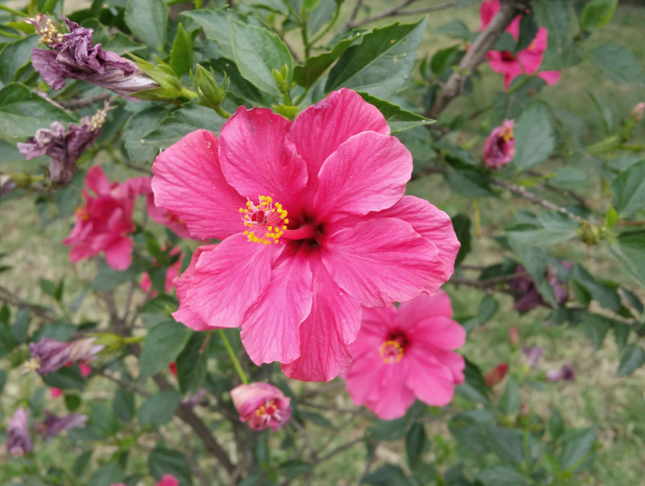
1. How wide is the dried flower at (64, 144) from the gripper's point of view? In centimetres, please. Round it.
2 cm
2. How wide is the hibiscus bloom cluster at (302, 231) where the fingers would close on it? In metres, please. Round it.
0.11 m
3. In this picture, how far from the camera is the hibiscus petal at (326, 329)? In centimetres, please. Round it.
24 cm
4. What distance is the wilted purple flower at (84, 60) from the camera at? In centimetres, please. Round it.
24 cm
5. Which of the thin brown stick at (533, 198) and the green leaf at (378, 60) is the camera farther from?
The thin brown stick
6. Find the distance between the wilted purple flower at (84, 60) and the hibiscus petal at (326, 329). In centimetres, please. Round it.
13 cm
